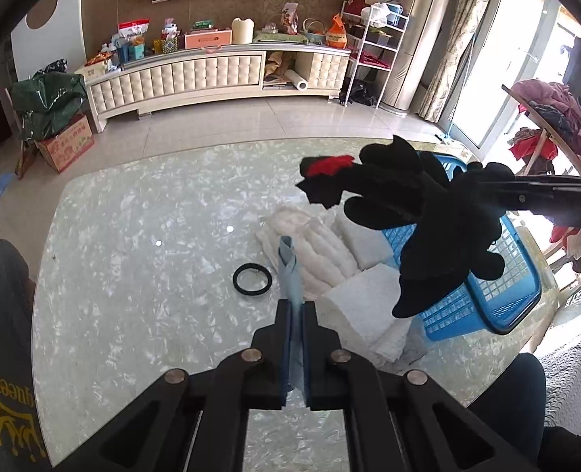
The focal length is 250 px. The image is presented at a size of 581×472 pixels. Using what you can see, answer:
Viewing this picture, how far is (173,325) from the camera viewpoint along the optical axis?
252mm

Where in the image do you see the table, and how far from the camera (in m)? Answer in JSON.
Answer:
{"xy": [130, 253], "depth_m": 0.294}

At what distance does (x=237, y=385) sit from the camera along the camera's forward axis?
6.0 cm

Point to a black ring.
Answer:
[252, 278]

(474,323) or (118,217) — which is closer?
(474,323)

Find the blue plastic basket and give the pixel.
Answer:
[510,260]

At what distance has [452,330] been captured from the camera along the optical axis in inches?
9.45

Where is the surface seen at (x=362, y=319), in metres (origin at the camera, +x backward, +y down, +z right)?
(-0.235, 0.085, 0.073)

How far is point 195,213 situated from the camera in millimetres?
348

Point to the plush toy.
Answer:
[421, 221]

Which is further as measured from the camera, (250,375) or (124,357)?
(124,357)

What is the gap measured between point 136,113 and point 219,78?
608mm

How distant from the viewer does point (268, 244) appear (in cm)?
32.5

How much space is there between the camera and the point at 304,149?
1.554 ft

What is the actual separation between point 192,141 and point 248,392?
127.9cm

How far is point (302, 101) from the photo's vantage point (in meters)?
1.509

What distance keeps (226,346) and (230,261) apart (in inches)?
4.30

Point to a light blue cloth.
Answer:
(290, 270)

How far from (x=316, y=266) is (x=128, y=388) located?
27.5 centimetres

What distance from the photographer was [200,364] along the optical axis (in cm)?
23.2

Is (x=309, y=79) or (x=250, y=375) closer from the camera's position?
(x=250, y=375)

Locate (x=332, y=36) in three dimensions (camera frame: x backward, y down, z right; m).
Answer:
(-1.168, -1.259, 0.255)
